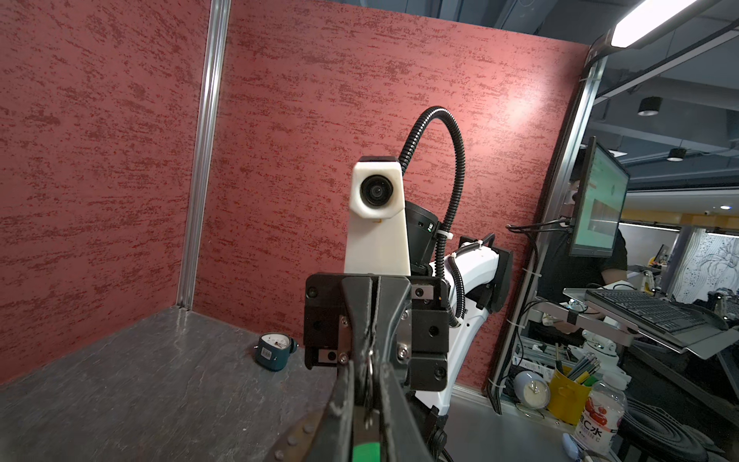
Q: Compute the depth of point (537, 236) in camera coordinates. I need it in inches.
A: 27.3 inches
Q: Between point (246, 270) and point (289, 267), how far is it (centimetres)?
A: 15.3 centimetres
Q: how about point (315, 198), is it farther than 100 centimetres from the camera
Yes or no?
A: no
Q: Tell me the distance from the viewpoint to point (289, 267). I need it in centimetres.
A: 83.7 centimetres
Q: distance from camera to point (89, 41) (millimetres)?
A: 497 millimetres
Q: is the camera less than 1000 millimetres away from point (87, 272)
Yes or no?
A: yes
